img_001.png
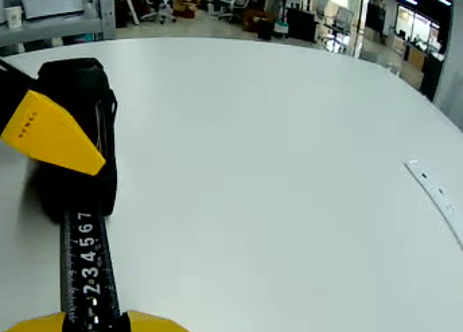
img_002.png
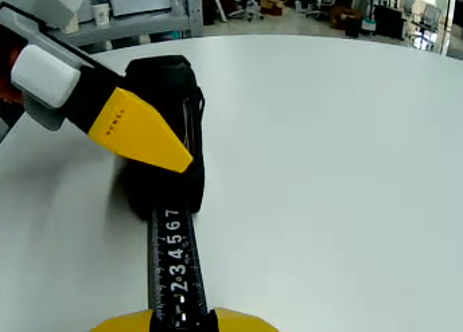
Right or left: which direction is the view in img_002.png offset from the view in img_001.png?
Left
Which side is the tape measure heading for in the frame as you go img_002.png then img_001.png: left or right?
Left
